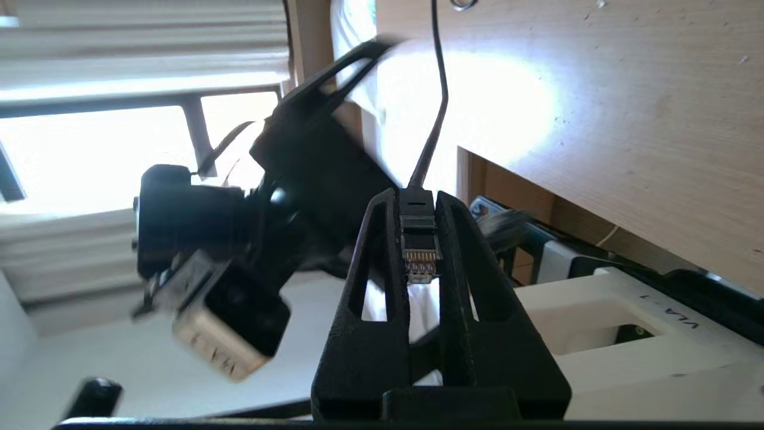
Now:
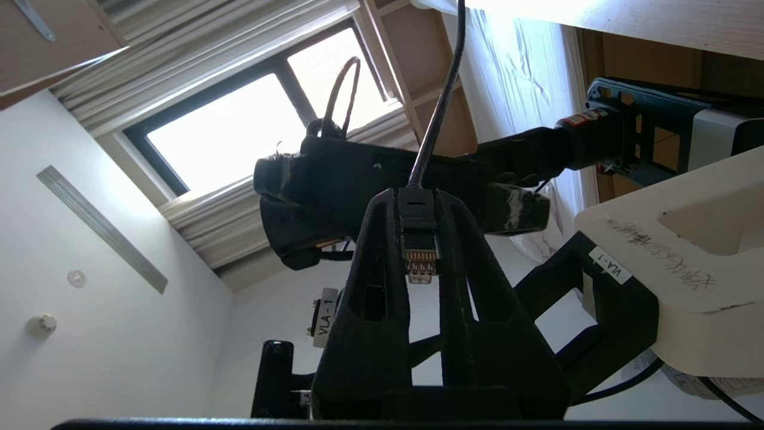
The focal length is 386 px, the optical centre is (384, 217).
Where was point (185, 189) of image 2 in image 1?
[21, 195]
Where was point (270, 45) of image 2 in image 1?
[188, 80]
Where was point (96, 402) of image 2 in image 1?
out of view
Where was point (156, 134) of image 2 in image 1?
[9, 125]
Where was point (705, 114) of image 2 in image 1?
[552, 244]
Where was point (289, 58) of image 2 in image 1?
[202, 99]
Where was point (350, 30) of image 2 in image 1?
[273, 94]
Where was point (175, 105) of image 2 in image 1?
[49, 102]
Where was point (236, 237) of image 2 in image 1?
[72, 268]
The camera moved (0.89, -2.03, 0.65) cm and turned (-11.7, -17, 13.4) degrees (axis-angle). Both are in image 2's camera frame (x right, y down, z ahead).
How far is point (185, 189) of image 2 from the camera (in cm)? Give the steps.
In image 1: (21, 195)
Lens distortion: small
With the camera's turn undone = (21, 195) rotated by (11.7, 17, -13.4) degrees = (186, 185)
Disparity in y = 185 − 189 = -4 px, too small to triangulate
Depth by eye ≈ 345.3 cm
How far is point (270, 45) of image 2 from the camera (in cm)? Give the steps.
In image 1: (188, 80)
Lens distortion: small
With the camera's turn undone = (188, 80) rotated by (11.7, 17, -13.4) degrees = (273, 42)
Disparity in x = 273 − 270 = 3 px, too small to triangulate
Depth by eye ≈ 285.7 cm
